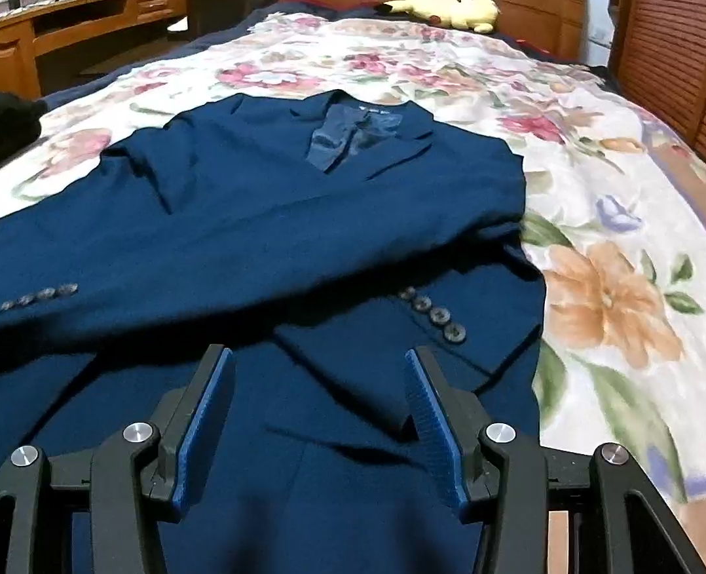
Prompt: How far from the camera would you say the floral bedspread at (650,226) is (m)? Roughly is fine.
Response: 0.39

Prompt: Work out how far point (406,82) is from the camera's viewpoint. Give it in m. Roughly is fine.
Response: 0.74

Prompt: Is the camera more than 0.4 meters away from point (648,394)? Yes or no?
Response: no

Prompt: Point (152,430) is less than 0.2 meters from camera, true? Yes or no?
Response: yes

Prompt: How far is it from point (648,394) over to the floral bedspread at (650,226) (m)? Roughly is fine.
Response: 0.27

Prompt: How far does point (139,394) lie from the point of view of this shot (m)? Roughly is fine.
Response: 0.18

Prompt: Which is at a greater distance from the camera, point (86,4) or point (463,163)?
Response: point (86,4)

